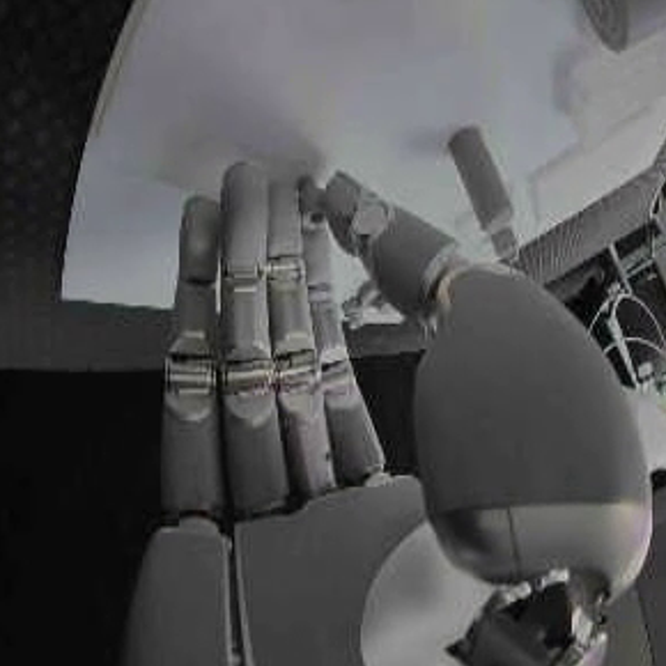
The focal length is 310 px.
[request] Depth reading at the board at (377, 8) in centimeters? Answer in a sentence.
[reply] Measured from the camera, the board at (377, 8) is 7.2 cm away.
[request] Verify: the surface at (644, 249) has smaller depth from the camera than the surface at (122, 347). (yes/no)
[reply] No
[request] Looking at this photo, what's the depth of the surface at (593, 37) in centimeters? Answer in a sentence.
[reply] From the viewpoint of this photo, the surface at (593, 37) is 7.9 cm away.
[request] Estimate depth: the surface at (375, 134). In centimeters, please. Answer in a sentence.
[reply] In this image, the depth of the surface at (375, 134) is roughly 11.9 cm.
[request] Tell me the distance from the viewpoint to the surface at (345, 79). In centimeters, please. Answer in a sentence.
[reply] Looking through the camera, the surface at (345, 79) is about 9.3 cm away.
